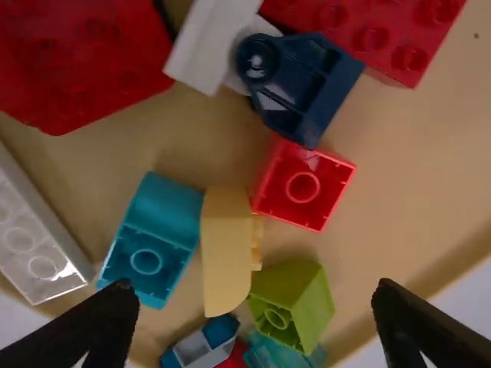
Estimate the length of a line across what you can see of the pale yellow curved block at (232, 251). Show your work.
Actual size ≈ 5.4 cm
Edge pixels: (232, 187), (232, 310)
Apparent size = 310 - 187 = 123 px
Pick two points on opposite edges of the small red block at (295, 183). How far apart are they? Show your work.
Actual size ≈ 3.3 cm
Edge pixels: (263, 172), (340, 198)
Apparent size = √((340 - 263)² + (198 - 172)²) = 81 px
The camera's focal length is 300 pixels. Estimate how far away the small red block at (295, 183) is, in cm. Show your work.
Distance from the camera = focal length × actual size / apparent size = 300 × 3.3 / 81 = 12.2 cm
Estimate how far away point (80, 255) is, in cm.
14.7
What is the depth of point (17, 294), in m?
0.15
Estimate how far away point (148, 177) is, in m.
0.13
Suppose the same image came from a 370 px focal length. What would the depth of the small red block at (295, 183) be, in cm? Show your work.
Distance from the camera = focal length × actual size / apparent size = 370 × 3.3 / 81 = 15.1 cm
